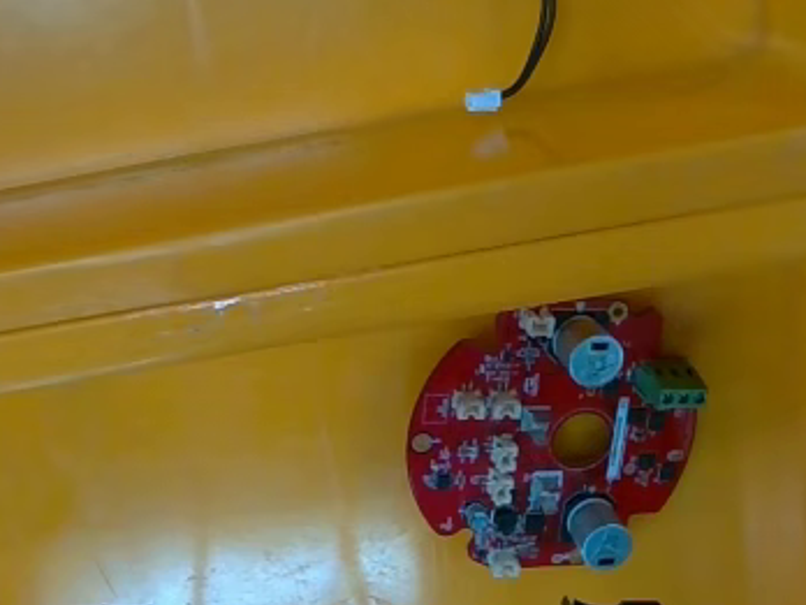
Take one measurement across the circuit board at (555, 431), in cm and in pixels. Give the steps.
Physical span ≈ 7.5 cm
Edge pixels: (412, 484), (643, 399)
Span in pixels = √((643 - 412)² + (484 - 399)²) = 246 px
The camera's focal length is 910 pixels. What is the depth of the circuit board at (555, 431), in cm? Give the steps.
Distance = focal length · physical span / span in pixels = 910 · 7.5 / 246 = 27.7 cm
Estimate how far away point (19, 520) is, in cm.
29.8
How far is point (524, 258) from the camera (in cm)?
20.2
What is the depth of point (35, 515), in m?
0.30
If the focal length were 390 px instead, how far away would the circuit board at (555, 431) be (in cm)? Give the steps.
Distance = focal length · physical span / span in pixels = 390 · 7.5 / 246 = 11.9 cm
